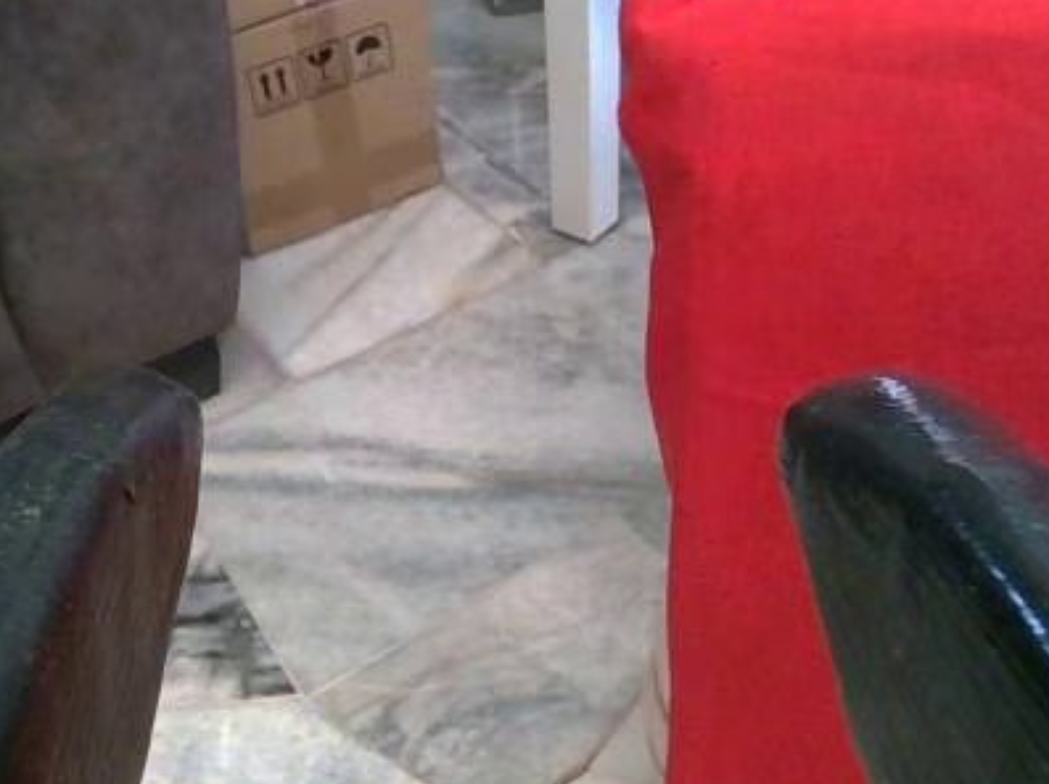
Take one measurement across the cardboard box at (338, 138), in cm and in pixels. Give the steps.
True span ≈ 21.4 cm
Endpoints: (329, 4), (344, 220)
Span in the image = √((344 − 329)² + (220 − 4)²) = 217 px
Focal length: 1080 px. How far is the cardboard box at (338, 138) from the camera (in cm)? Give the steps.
Depth = focal length × true span ÷ span in the image = 1080 × 21.4 ÷ 217 = 106.5 cm
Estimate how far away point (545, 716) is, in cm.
68.1
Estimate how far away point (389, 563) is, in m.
0.785
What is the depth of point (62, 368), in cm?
81.4
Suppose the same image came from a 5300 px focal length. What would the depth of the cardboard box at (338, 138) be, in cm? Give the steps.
Depth = focal length × true span ÷ span in the image = 5300 × 21.4 ÷ 217 = 522.7 cm
